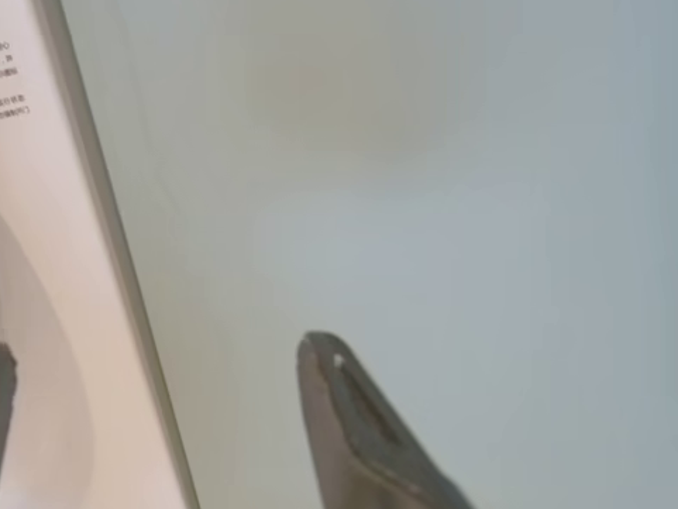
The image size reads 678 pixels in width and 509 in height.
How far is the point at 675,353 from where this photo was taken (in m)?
0.444

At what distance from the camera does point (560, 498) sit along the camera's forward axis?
1.641ft

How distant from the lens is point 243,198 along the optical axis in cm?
36.3

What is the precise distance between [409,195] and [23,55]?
0.207 metres

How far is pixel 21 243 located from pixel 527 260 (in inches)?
10.93

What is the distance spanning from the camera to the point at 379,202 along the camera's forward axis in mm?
373

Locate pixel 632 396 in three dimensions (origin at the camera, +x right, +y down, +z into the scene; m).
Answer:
(0.169, 0.086, 0.458)

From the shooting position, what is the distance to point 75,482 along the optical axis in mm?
464

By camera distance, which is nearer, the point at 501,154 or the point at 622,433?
the point at 501,154

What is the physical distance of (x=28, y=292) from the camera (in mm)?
378

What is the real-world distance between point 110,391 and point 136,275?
8.5 centimetres

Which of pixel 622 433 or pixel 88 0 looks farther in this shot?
pixel 622 433

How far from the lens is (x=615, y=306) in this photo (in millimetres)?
422

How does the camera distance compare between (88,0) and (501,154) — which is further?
(501,154)

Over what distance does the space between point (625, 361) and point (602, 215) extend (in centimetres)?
10.1

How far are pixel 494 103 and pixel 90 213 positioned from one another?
0.209m

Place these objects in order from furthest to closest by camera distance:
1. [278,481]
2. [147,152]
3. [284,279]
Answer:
[278,481] > [284,279] > [147,152]

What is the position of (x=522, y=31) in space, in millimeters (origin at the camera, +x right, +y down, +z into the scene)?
(79, -100, 338)

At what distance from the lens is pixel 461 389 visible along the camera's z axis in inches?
17.47

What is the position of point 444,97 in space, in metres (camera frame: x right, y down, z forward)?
(0.048, -0.074, 0.348)

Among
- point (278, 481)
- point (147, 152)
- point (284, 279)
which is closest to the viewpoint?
point (147, 152)

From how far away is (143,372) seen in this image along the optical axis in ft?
1.365

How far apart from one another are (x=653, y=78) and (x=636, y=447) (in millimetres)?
241
